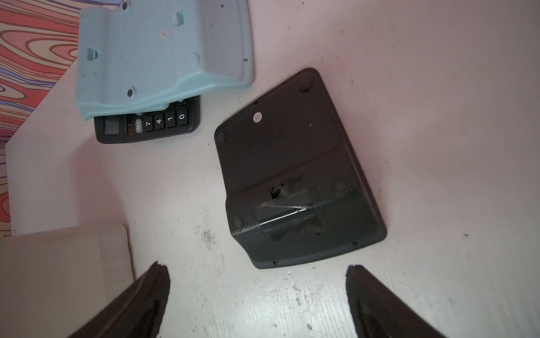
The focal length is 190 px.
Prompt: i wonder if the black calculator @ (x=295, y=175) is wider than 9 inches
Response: No

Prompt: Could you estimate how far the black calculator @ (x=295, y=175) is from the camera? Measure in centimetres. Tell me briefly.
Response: The distance from the camera to the black calculator @ (x=295, y=175) is 14.7 centimetres.

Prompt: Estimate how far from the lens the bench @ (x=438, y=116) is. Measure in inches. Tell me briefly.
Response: The z-distance from the camera to the bench @ (x=438, y=116) is 5.2 inches.

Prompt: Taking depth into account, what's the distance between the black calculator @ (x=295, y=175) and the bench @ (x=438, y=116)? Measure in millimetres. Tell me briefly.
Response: Between the black calculator @ (x=295, y=175) and the bench @ (x=438, y=116), the distance is 107 millimetres.

